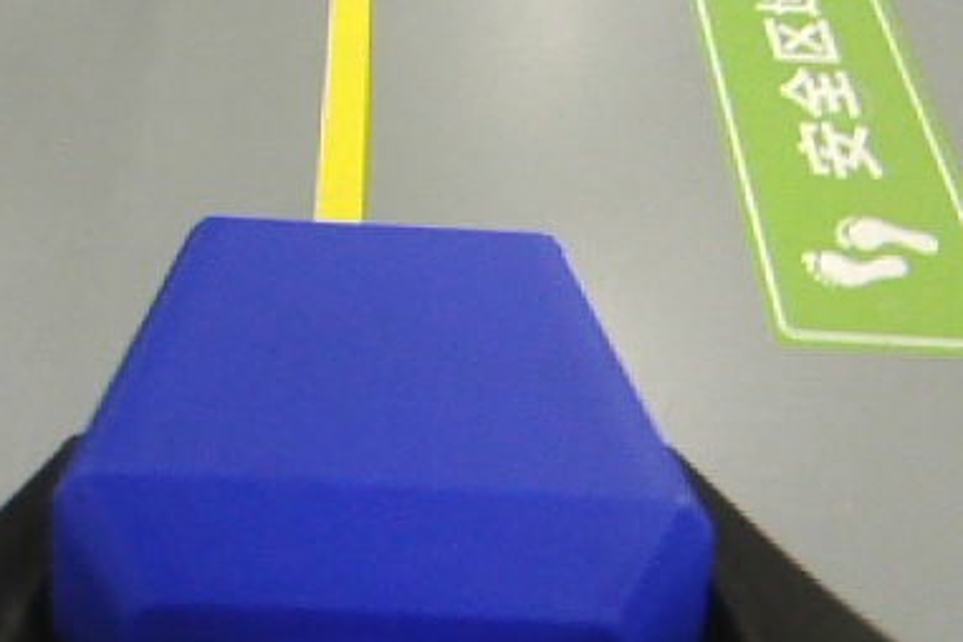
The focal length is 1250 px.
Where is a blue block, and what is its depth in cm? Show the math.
Pixel: (380, 511)
Opposite edges: (56, 543), (711, 543)
Apparent span = 711 - 56 = 655 px
Real span: about 4.9 cm
Distance from the camera = focal length * real span / apparent span = 1250 * 4.9 / 655 = 9.4 cm
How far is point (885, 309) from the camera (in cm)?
143.9
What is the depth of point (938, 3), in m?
1.86
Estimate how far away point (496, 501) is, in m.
0.10
